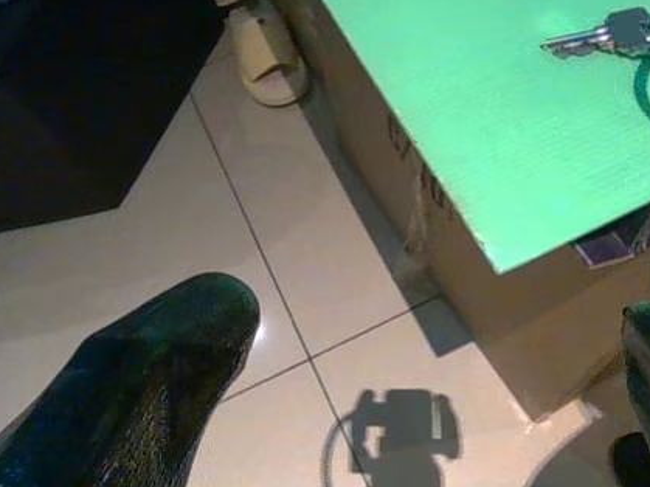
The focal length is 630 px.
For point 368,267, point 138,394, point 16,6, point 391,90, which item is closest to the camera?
point 138,394

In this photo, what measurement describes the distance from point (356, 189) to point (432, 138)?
0.638 m

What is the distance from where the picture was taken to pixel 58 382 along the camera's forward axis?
7.1cm

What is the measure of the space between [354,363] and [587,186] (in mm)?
586

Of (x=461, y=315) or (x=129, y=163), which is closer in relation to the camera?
(x=461, y=315)

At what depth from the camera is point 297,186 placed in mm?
927

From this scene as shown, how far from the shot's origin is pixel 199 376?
84 mm

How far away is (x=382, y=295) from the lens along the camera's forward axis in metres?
0.842

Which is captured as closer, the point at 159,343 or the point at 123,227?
the point at 159,343

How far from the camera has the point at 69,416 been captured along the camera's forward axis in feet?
0.214

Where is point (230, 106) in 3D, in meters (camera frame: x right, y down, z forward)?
(-0.146, -0.213, 1.002)

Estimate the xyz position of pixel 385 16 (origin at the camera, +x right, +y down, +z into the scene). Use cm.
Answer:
(3.0, -11.1, 30.9)

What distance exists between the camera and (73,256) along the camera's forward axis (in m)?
0.928

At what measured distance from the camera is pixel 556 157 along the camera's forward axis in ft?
0.865

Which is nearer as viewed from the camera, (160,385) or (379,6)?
(160,385)

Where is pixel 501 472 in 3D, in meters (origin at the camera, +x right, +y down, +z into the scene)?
(0.214, 0.277, 0.724)

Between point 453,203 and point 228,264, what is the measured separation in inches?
26.01

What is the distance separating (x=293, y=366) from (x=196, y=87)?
0.487m

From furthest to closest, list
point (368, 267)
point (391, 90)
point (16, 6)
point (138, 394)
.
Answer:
point (368, 267) > point (16, 6) > point (391, 90) > point (138, 394)

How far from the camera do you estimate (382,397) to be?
78.5 cm

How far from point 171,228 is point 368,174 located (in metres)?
0.302

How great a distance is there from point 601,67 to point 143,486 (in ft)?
0.912

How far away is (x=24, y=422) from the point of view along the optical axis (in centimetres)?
6.6
